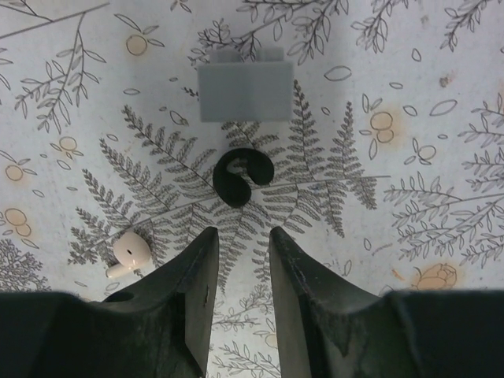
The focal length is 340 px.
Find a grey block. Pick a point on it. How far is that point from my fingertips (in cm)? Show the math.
Where the fingertips would meet: pixel (243, 234), depth ≈ 14.9 cm
Grey block: pixel (244, 92), depth ≈ 11.1 cm
Forward = object depth - fingertip depth = 11.1 - 14.9 = -3.8 cm
Right of the fingertips ≈ 0.1 cm
Down from the fingertips ≈ -5.1 cm
Total distance = √(forward² + right² + down²) = √((-3.8)² + 0.1² + (-5.1)²) = 6.4 cm
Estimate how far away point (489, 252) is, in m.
0.156
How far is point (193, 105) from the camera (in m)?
0.146
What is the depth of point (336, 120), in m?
0.143
